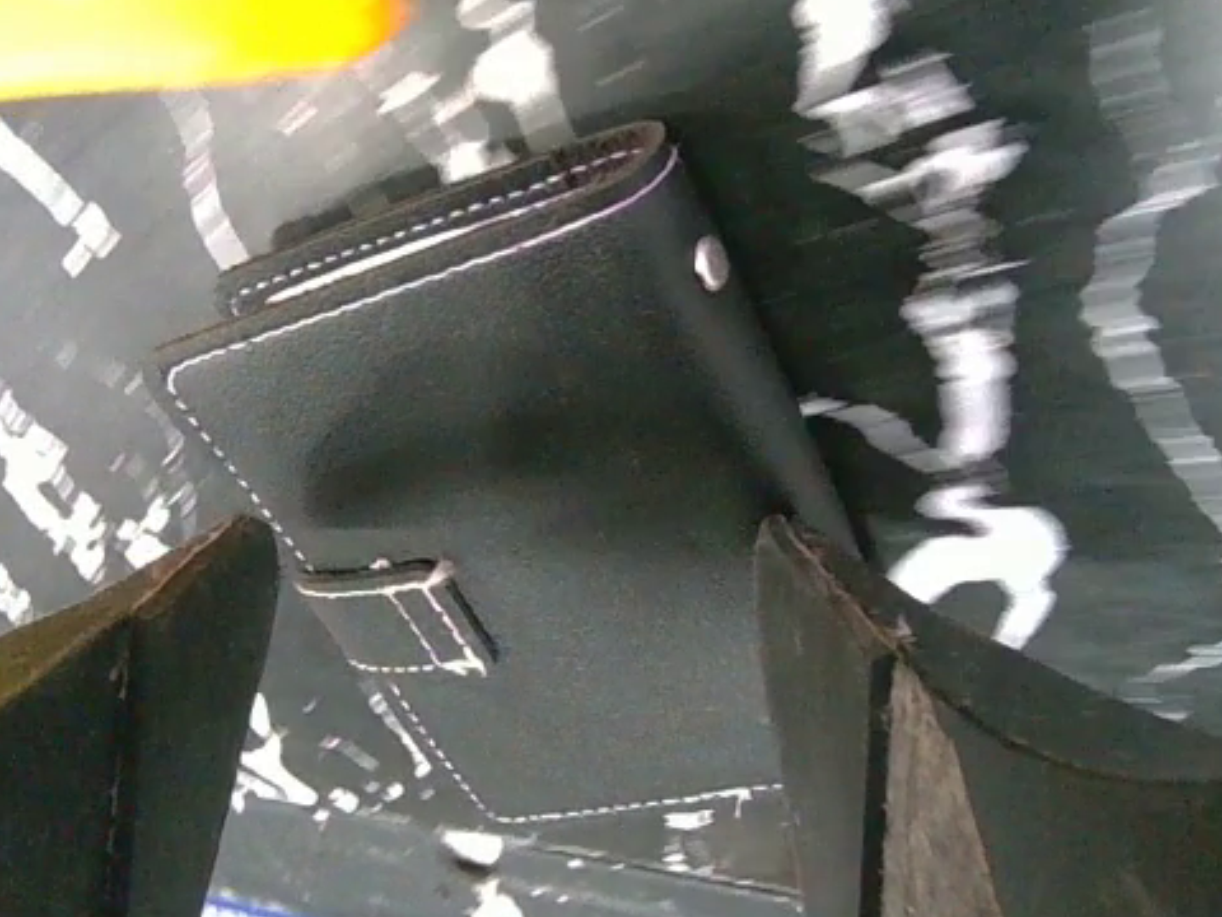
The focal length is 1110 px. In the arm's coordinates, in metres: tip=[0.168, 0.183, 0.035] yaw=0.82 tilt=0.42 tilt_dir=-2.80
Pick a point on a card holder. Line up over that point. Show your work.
Card holder: pixel (484, 396)
Spot straight below the gripper: (507, 537)
Gap right in the image ≈ -0.003 m
Gap up in the image ≈ 0.023 m
Image right, in the arm's axes = (cos(yaw), sin(yaw)) = (cos(0.82), sin(0.82)) = (0.682, 0.731)
Image up, in the arm's axes = (-sin(yaw), cos(yaw)) = (-0.731, 0.682)
Move = gap right × image right + gap up × image up = -0.003 × (0.682, 0.731) + 0.023 × (-0.731, 0.682) = (-0.019, 0.013) m
Target = tip + move = (0.168, 0.183) + (-0.019, 0.013) = (0.149, 0.196) m
Distance to move = √((-0.019)² + 0.013²) = 0.023 m
Already lined up (within 0.02 m)? 0.023 ≥ 0.02, so no
